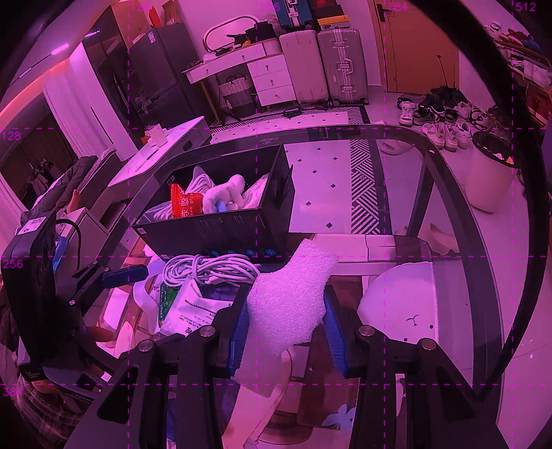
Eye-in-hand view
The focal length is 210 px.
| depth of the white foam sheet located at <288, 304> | 0.10 m. |
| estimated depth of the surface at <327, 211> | 0.83 m. |
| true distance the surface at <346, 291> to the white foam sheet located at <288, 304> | 0.10 m. |
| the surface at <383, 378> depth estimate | 0.05 m. |
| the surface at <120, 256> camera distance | 0.38 m. |
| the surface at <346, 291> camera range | 0.18 m. |
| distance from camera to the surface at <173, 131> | 1.11 m. |
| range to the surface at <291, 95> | 1.59 m. |
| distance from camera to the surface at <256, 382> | 0.09 m. |
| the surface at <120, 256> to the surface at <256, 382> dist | 0.47 m. |
